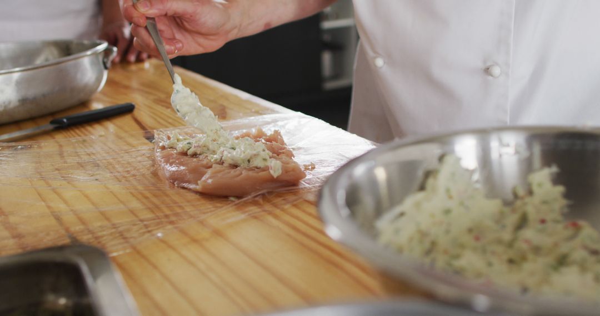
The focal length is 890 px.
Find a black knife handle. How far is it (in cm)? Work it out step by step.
Position in the image: (93, 115)
Endpoints: (50, 123), (135, 106)
Size in pixels = sqrt((135 - 50)^2 + (123 - 106)^2) = 87 px
Physical size: about 11.0 cm
Distance from the camera = focal length * physical size / size in pixels = 890 * 11.0 / 87 = 112.5 cm
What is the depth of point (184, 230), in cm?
86.0
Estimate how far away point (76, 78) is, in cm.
115.3
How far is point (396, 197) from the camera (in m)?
0.794
